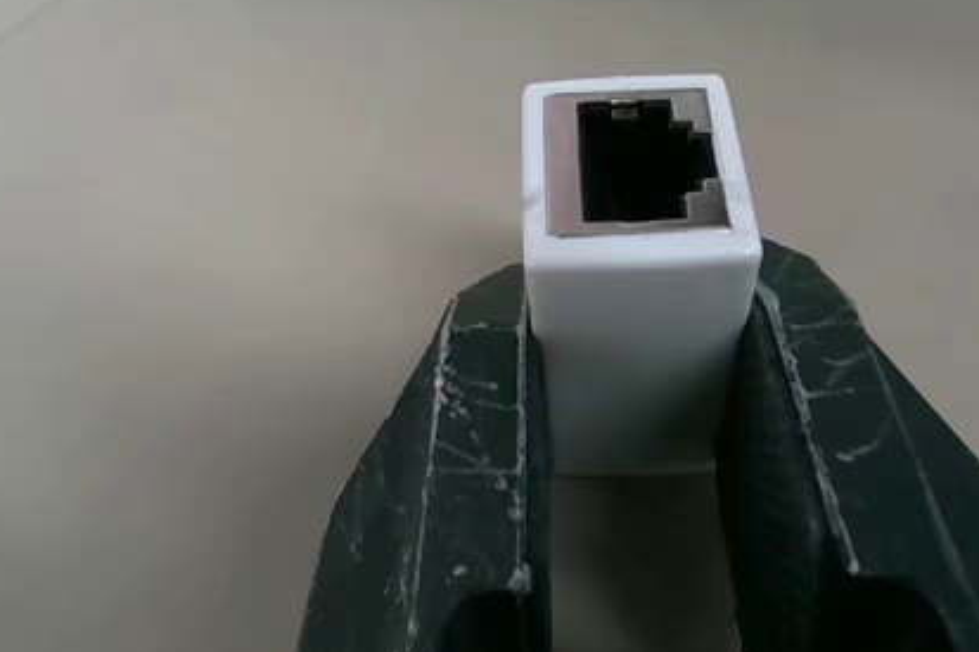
Question: Work out how long the white coupler at (636, 257) is.
Answer: About 0.037 m.

Question: Need depth of the white coupler at (636, 257) from the camera.
Answer: About 0.072 m.

Question: gripper aperture needed for the white coupler at (636, 257)?
Answer: About 0.018 m.

